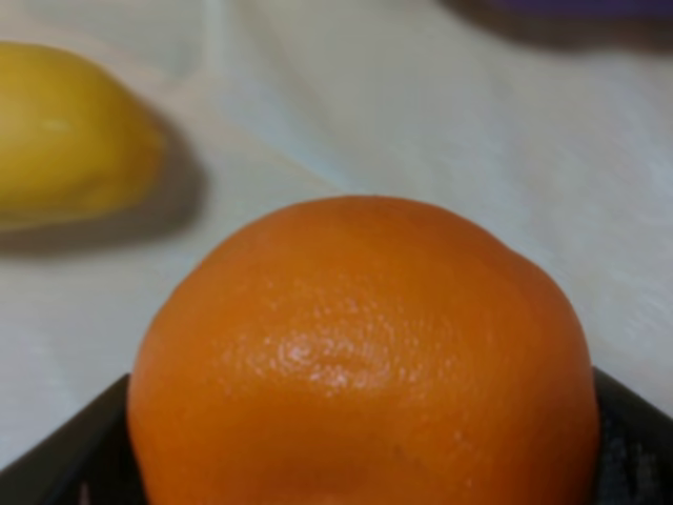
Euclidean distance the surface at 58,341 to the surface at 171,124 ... 9.6 centimetres
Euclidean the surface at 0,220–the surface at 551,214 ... 19.3 centimetres
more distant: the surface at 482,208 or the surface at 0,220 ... The surface at 482,208
